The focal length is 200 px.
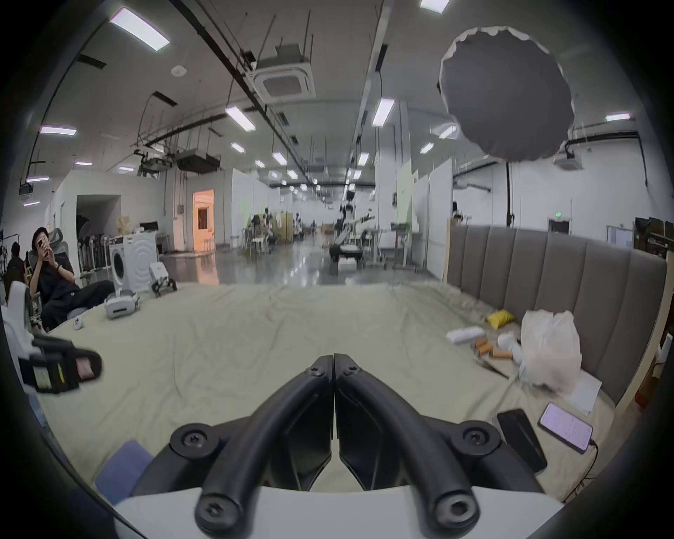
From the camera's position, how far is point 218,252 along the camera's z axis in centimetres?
570.4

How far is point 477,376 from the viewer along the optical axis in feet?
1.167

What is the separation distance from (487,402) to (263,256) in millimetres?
5401

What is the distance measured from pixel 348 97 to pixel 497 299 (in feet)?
21.401

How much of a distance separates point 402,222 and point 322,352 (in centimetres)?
384.8

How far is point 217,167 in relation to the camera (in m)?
5.816

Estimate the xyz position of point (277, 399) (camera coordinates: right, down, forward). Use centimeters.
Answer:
(-2.2, 4.8, 6.2)

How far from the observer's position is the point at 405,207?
376.3cm

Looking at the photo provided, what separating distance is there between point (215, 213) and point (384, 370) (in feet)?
24.967

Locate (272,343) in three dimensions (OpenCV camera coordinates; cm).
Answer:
(-18.4, 21.0, 52.6)

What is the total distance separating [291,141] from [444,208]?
6501 millimetres

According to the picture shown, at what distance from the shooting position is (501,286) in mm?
631

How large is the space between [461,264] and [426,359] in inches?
27.05

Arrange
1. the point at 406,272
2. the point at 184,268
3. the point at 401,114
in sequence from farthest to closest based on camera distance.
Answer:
the point at 401,114
the point at 184,268
the point at 406,272

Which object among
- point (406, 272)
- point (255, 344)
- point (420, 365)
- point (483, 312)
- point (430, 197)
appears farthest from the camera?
point (406, 272)

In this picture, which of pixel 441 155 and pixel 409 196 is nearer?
pixel 409 196

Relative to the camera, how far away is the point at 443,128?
5.293 metres

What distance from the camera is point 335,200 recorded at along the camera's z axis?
6.891 meters

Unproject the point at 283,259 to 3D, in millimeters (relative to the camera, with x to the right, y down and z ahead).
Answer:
(-1315, -257, 4748)

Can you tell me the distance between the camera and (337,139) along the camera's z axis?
642.9 centimetres

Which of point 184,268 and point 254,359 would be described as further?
point 184,268

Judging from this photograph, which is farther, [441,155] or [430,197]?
[441,155]

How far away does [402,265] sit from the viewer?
3.785 meters
